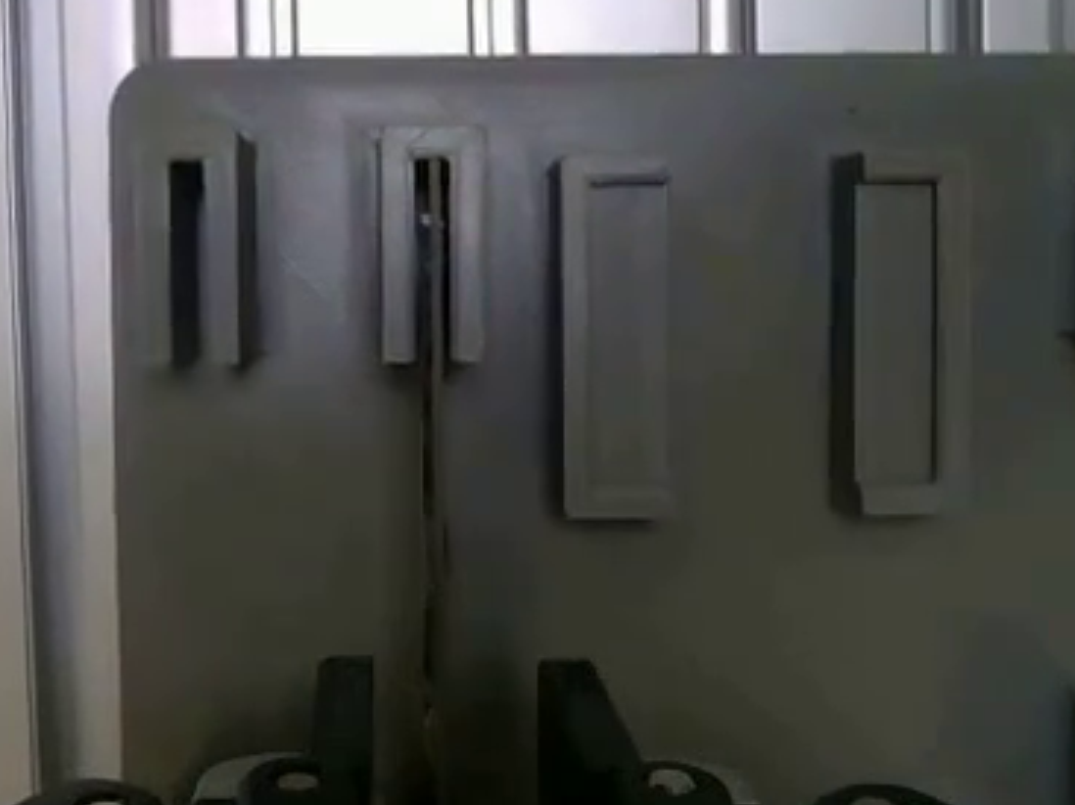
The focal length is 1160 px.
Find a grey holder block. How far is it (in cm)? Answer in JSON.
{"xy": [612, 195], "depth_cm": 18.5}
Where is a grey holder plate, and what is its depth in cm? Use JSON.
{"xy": [800, 459], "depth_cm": 19.2}
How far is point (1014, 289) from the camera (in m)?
0.192
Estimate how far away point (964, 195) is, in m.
0.185
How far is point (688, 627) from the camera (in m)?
0.193
